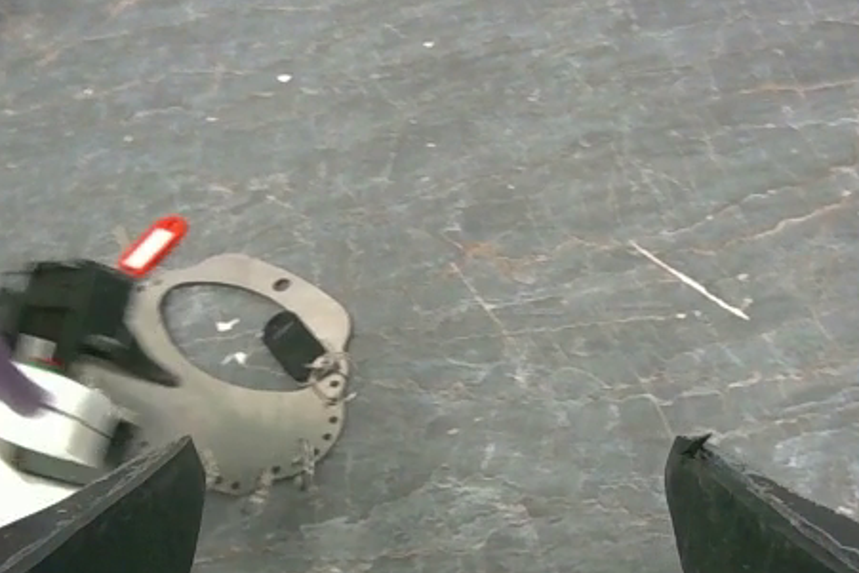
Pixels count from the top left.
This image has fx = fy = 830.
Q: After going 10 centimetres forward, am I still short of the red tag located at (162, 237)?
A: Yes.
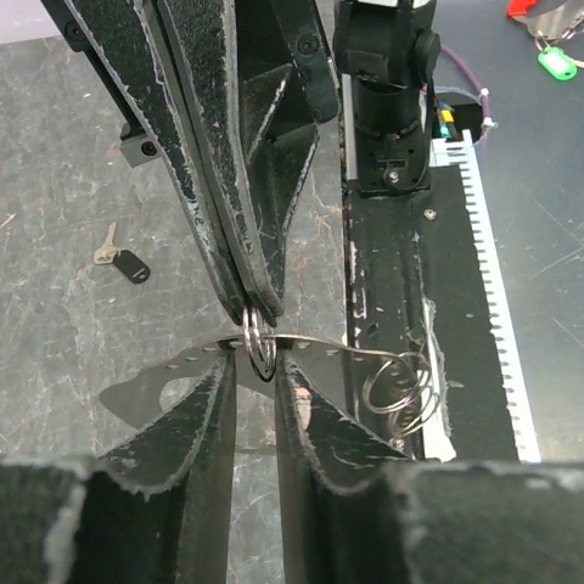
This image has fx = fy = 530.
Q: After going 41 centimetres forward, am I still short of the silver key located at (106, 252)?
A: No.
